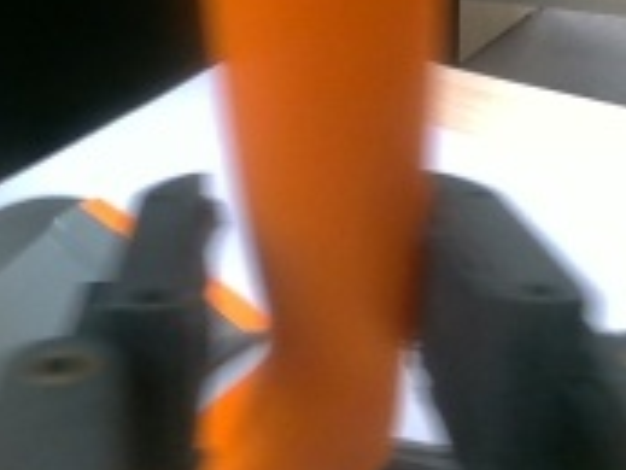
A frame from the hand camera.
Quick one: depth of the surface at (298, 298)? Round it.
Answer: 9 cm.
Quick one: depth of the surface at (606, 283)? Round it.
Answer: 35 cm.
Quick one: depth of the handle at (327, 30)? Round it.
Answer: 8 cm.
